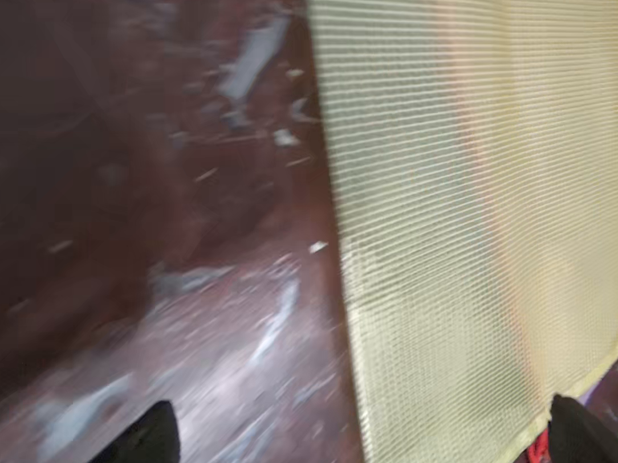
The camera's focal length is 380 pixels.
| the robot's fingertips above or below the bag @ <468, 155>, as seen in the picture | below |
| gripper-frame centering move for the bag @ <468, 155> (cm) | right 5.2; up 2.1 |
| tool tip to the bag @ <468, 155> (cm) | 12.6 |
